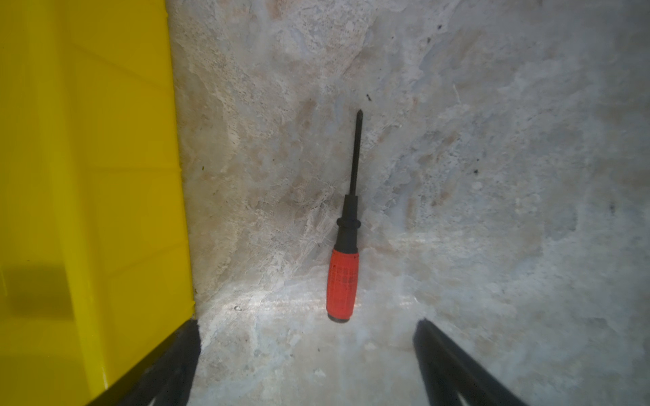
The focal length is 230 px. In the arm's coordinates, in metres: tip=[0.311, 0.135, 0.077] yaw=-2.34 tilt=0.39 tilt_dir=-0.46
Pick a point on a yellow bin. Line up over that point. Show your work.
Yellow bin: pixel (95, 279)
Spot straight below the gripper: (319, 270)
Error right in the image ≈ -0.089 m
Error up in the image ≈ 0.020 m, ignoring height (the point only appears below the landing spot because of the viewpoint)
Image right, in the arm's axes = (cos(yaw), sin(yaw)) = (cos(-2.34), sin(-2.34)) = (-0.696, -0.718)
Image up, in the arm's axes = (-sin(yaw), cos(yaw)) = (0.718, -0.696)
Move = error right * image right + error up * image up = -0.089 * (-0.696, -0.718) + 0.020 * (0.718, -0.696) = (0.076, 0.050) m
New position = tip + move = (0.311, 0.135) + (0.076, 0.050) = (0.387, 0.185) m
Length of the move = sqrt(0.076^2 + 0.050^2) = 0.091 m
Lined up to begin with (within 0.02 m)? 0.091 >= 0.02, so no
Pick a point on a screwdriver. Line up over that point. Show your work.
Screwdriver: pixel (344, 263)
Spot straight below the gripper: (319, 270)
Error right in the image ≈ 0.016 m
Error up in the image ≈ 0.012 m
Image right, in the arm's axes = (cos(yaw), sin(yaw)) = (cos(-2.34), sin(-2.34)) = (-0.696, -0.718)
Image up, in the arm's axes = (-sin(yaw), cos(yaw)) = (0.718, -0.696)
Move = error right * image right + error up * image up = 0.016 * (-0.696, -0.718) + 0.012 * (0.718, -0.696) = (-0.003, -0.020) m
New position = tip + move = (0.311, 0.135) + (-0.003, -0.020) = (0.308, 0.115) m
Length of the move = sqrt((-0.003)^2 + (-0.020)^2) = 0.02022 m
Lined up to begin with (within 0.02 m)? 0.02022 >= 0.02, so no
